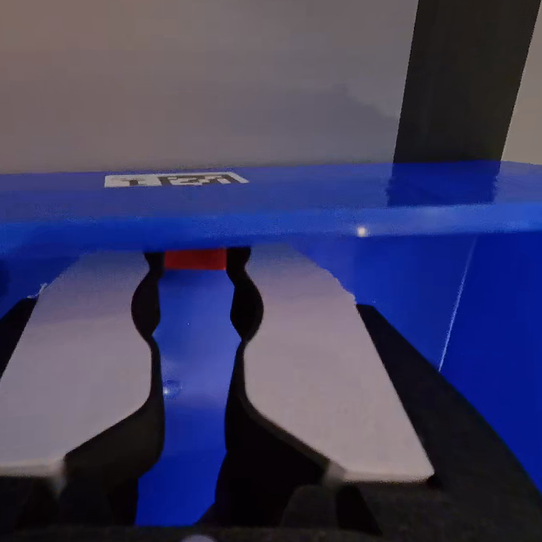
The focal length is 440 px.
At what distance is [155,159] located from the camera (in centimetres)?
14.7

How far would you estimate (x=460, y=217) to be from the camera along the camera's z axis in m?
0.066

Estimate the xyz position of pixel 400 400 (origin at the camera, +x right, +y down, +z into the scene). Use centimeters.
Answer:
(2.0, 2.1, 7.8)

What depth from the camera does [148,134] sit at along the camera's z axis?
0.468 ft

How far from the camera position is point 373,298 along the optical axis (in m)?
0.201

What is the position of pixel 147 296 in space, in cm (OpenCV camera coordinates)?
(-2.9, 0.6, 9.6)

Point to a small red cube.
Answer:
(194, 259)

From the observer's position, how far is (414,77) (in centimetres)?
16.8

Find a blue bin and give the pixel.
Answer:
[11,206]

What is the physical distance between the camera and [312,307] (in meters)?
0.095

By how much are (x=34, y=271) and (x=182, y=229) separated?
11.8 cm

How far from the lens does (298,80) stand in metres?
0.154

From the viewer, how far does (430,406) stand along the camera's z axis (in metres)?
0.078
